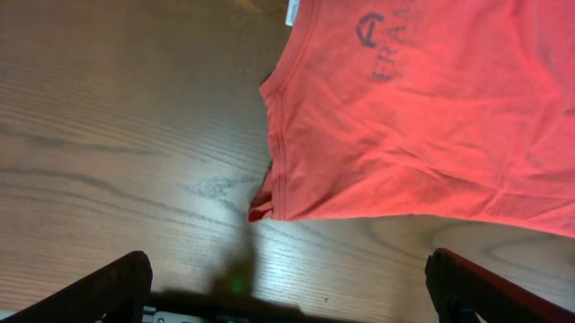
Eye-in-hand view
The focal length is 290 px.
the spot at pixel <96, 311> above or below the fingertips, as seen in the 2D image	below
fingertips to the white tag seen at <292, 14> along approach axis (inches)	11.4
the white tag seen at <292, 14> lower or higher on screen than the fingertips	higher
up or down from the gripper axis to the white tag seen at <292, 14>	up
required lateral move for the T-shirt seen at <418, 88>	right
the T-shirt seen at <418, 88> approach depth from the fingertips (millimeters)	281
